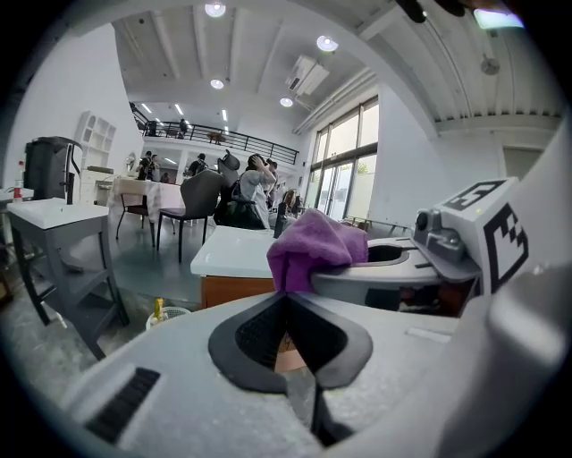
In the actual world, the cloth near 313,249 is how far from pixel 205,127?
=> It comes to 701.2 centimetres.
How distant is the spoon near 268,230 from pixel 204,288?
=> This image doesn't seem to have a spoon in it.
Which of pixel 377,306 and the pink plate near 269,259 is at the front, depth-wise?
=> I can't see the pink plate here.
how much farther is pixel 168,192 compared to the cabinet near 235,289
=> By about 84.1 centimetres.
